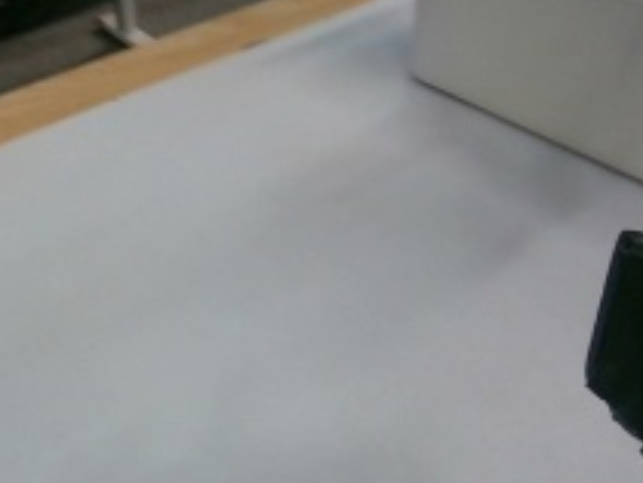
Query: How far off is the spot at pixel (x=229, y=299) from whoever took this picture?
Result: 303 millimeters
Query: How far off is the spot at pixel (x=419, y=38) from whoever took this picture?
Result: 440 millimeters
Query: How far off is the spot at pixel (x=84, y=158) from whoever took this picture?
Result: 378 millimeters
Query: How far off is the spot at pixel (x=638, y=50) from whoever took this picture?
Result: 353 millimeters
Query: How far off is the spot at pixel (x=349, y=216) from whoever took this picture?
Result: 355 millimeters
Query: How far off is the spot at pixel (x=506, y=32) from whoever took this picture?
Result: 396 millimeters
